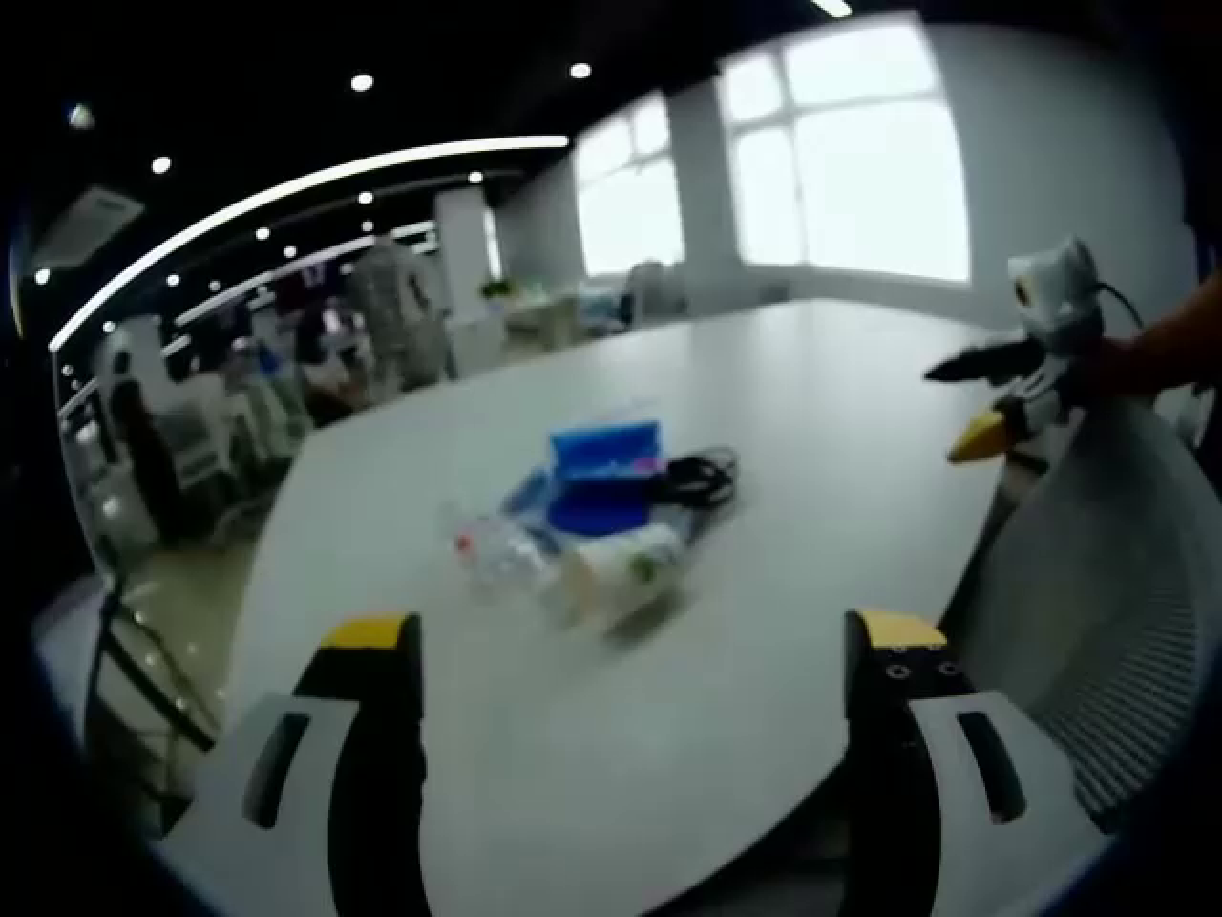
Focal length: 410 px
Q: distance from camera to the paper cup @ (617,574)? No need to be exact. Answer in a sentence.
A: The estimated depth of the paper cup @ (617,574) from the camera is 0.27 meters.
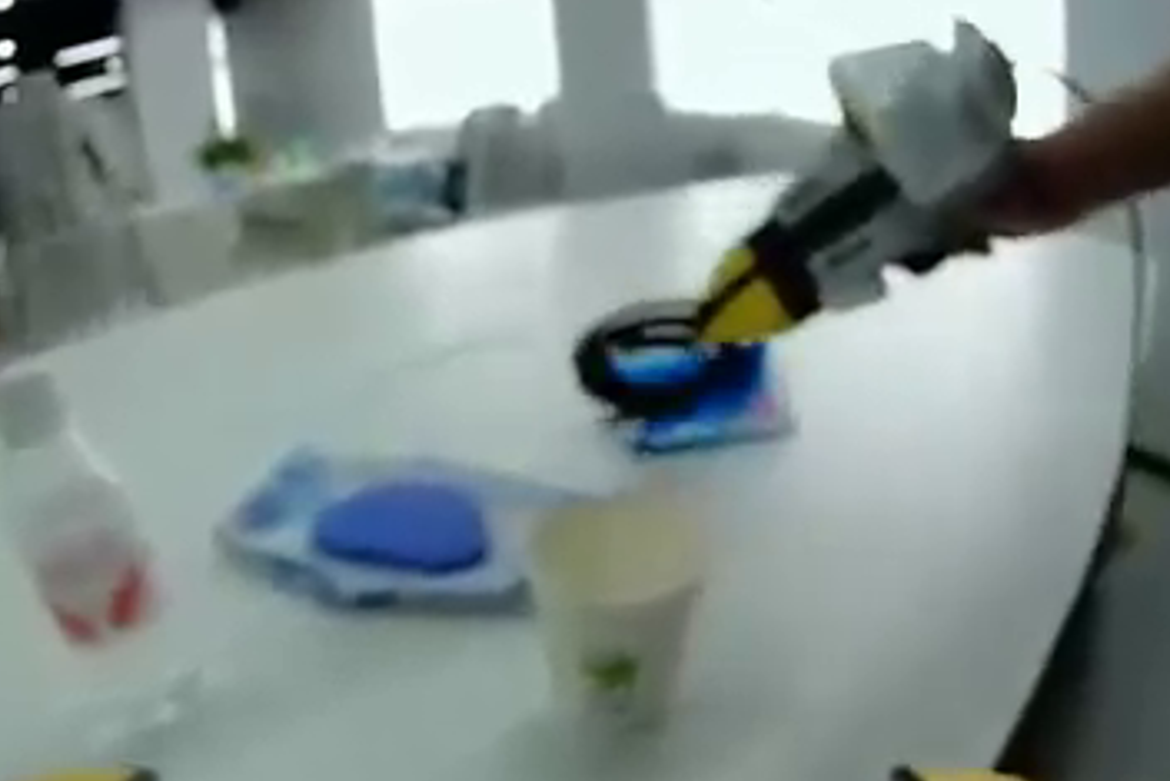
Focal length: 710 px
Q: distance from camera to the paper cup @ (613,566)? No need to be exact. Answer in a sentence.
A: The estimated depth of the paper cup @ (613,566) from the camera is 0.26 meters.
